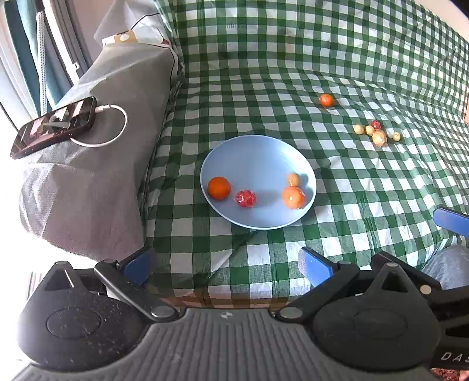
Does the small orange at column 219, row 188 stretch wider than 2 centimeters? Answer: yes
how wide is the light blue plate at column 256, row 163, more than 10 centimeters? Answer: yes
Nearer to camera: the light blue plate at column 256, row 163, or the small orange at column 219, row 188? Reply in plain English. Answer: The small orange is the nearer one.
